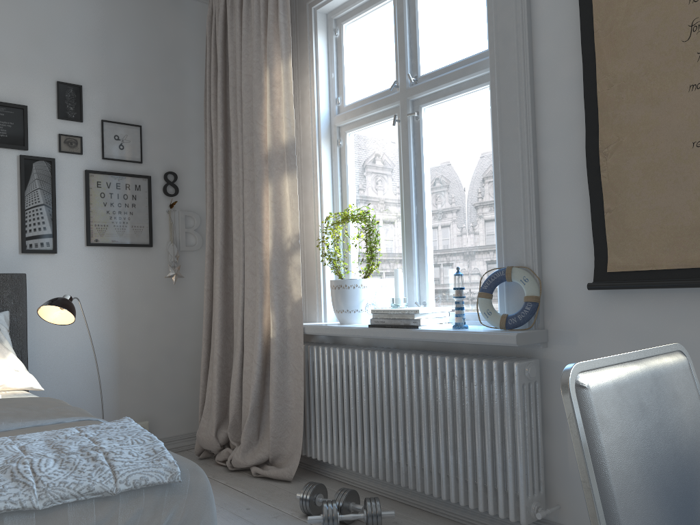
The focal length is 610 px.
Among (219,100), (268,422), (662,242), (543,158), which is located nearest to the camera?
(662,242)

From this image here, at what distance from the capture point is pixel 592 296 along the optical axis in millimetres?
1978

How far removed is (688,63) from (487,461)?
1.40 meters

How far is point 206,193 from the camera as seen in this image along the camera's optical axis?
347cm

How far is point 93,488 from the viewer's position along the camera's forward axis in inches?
46.9

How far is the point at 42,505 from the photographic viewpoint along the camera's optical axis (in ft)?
3.71

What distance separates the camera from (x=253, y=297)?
3.10 m

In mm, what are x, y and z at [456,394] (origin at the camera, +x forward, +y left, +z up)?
(2228, -393, -443)

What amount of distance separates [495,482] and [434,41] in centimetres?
183

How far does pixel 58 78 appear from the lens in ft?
10.6

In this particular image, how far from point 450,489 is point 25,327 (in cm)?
214

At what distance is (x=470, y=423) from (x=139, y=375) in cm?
207

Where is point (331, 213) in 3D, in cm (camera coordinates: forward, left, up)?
(291, 9, 29)

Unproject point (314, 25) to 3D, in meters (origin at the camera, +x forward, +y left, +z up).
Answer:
(3.10, 0.18, 1.27)

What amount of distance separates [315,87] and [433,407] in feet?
5.66

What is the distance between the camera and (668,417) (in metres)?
0.98

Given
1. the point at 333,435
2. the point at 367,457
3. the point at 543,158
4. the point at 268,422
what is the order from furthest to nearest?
1. the point at 268,422
2. the point at 333,435
3. the point at 367,457
4. the point at 543,158

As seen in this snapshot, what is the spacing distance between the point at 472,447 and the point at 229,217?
186 cm

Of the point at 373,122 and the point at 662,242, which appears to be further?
the point at 373,122

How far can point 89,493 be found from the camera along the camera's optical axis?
1189 millimetres

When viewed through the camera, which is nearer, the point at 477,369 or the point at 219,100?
the point at 477,369

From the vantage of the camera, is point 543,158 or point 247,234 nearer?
point 543,158

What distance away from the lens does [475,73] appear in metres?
2.42
